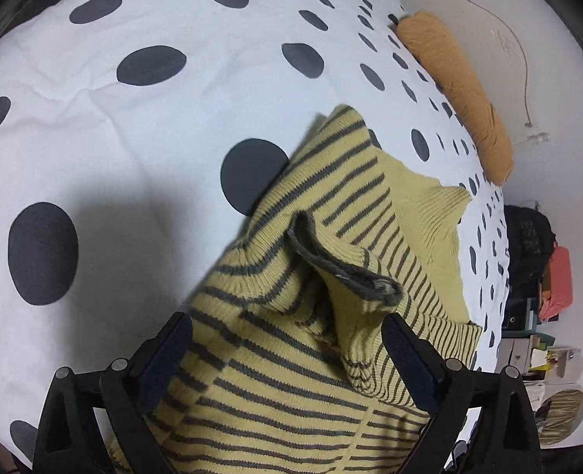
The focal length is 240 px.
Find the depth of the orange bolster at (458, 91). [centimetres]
About 62.1 centimetres.

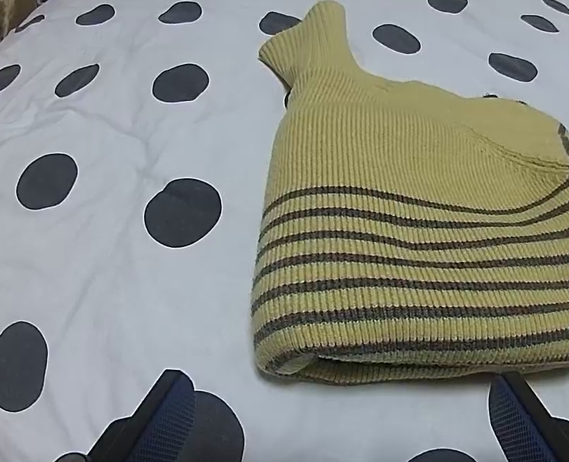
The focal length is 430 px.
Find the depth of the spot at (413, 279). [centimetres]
About 20.7 centimetres.

